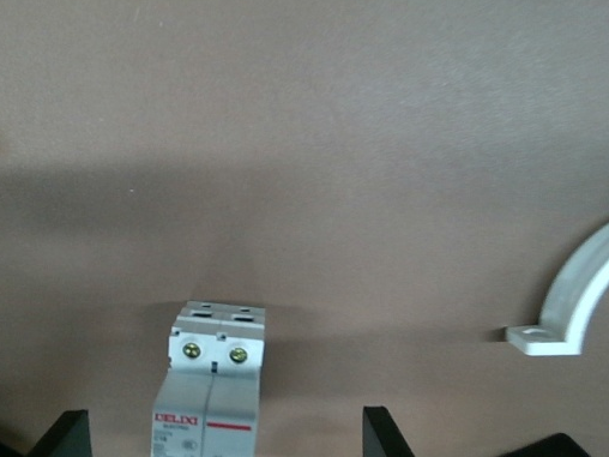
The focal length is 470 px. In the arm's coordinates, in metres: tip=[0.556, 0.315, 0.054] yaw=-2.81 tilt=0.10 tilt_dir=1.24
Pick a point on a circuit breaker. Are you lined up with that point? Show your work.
Circuit breaker: pixel (209, 420)
Where the gripper would land: (226, 416)
Offset right in the picture ~ -0.005 m
Offset up in the picture ~ 0.002 m
Picture right, in the arm's axes = (cos(yaw), sin(yaw)) = (cos(-2.81), sin(-2.81)) = (-0.946, -0.326)
Picture up, in the arm's axes = (-sin(yaw), cos(yaw)) = (0.326, -0.946)
Move = offset right * picture right + offset up * picture up = -0.005 * (-0.946, -0.326) + 0.002 * (0.326, -0.946) = (0.005, 0.000) m
New position = tip + move = (0.556, 0.315) + (0.005, 0.000) = (0.561, 0.315) m
Distance to move = sqrt(0.005**2 + 0.000**2) = 0.005 m
Lined up (within 0.02 m)? 0.005 < 0.02, so yes
